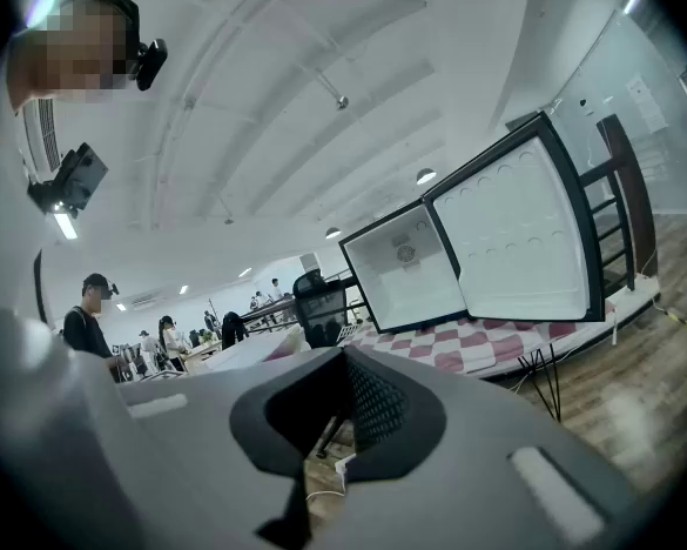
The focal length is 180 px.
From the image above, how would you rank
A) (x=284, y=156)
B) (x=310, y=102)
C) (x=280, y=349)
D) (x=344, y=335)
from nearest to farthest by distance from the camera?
(x=344, y=335)
(x=280, y=349)
(x=310, y=102)
(x=284, y=156)

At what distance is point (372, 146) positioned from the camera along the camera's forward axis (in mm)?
3710

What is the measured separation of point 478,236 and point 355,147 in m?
4.32

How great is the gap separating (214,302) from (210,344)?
2.27m

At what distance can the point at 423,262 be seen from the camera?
84.4cm

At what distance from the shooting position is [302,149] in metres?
3.25

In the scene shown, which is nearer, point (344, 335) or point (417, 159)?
point (344, 335)

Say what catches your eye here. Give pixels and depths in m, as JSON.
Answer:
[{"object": "fridge", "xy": [406, 266], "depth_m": 0.891}]

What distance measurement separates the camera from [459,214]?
0.46 meters

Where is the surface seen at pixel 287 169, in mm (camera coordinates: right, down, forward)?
(-1319, -2428, 3623)

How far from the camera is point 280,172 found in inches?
141.94

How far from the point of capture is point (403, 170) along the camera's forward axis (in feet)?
13.98

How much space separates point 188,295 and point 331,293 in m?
5.26

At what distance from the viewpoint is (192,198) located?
9.699 ft

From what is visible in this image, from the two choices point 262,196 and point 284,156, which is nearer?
point 284,156

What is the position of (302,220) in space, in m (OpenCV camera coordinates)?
(-1.390, -1.833, 5.721)

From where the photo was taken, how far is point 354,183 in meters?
4.78

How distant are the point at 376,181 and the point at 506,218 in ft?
16.58
